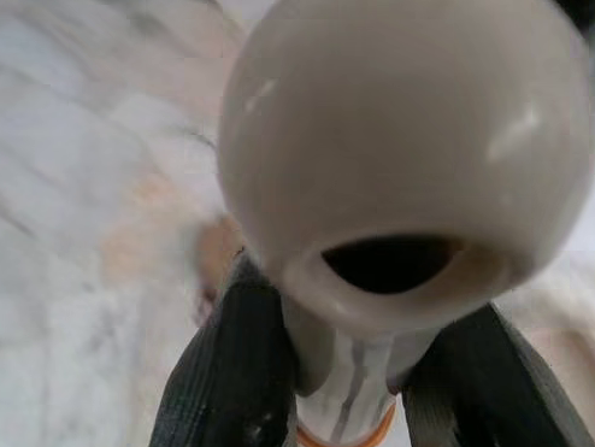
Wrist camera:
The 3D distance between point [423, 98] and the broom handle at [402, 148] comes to 0.007 m.
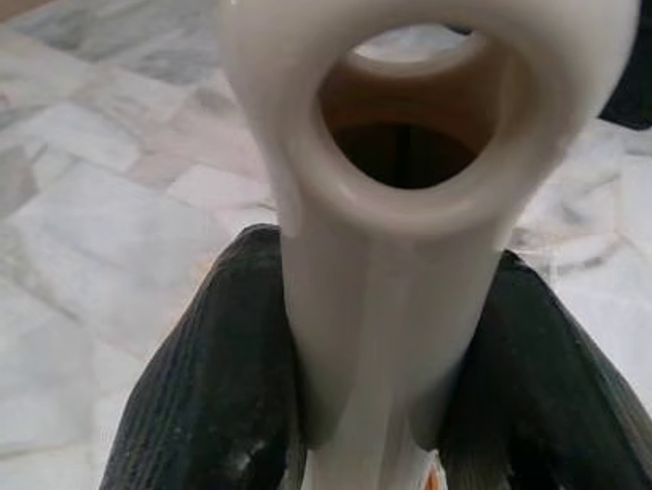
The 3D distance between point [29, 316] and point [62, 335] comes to 0.081 m.
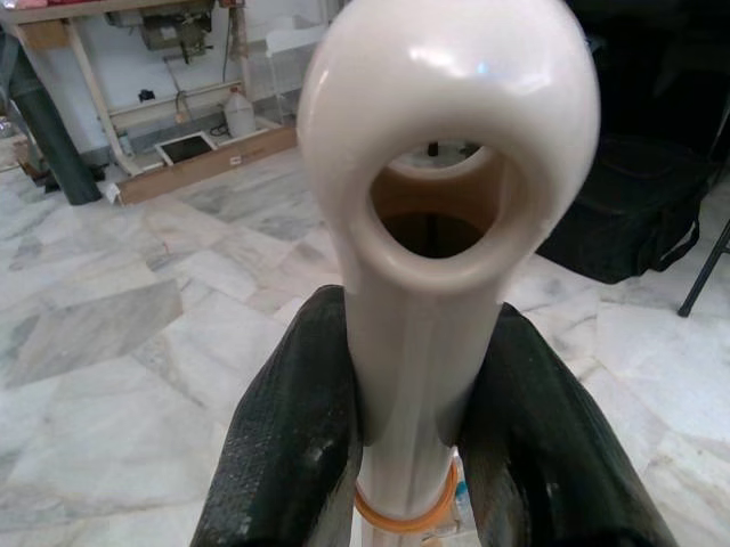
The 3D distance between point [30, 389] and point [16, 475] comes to 0.246 m.
